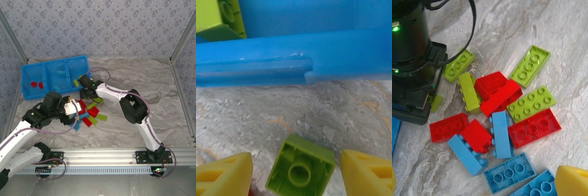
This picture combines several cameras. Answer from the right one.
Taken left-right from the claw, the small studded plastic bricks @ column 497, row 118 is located 32 millimetres to the right.
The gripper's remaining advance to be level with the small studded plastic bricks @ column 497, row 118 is 152 millimetres.
